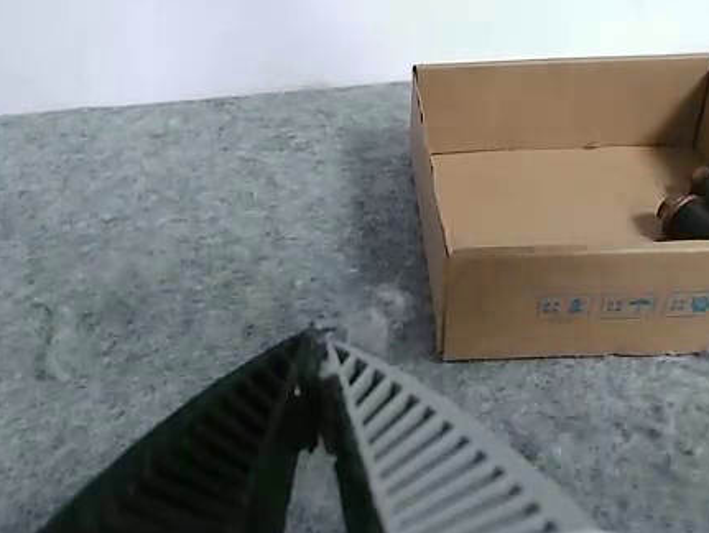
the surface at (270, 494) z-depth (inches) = 4.0
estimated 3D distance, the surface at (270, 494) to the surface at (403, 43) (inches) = 15.3
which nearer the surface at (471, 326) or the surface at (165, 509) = surface at (165, 509)
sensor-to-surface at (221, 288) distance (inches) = 12.4
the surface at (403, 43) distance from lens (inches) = 17.7
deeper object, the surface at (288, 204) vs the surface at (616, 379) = surface at (288, 204)
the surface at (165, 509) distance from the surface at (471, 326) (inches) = 7.4
